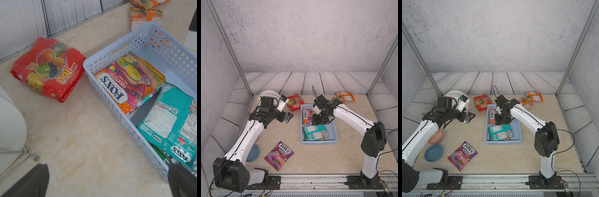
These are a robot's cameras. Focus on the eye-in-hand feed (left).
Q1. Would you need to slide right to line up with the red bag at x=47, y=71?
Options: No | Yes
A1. No

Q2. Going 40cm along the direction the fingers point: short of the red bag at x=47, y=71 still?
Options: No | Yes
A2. No

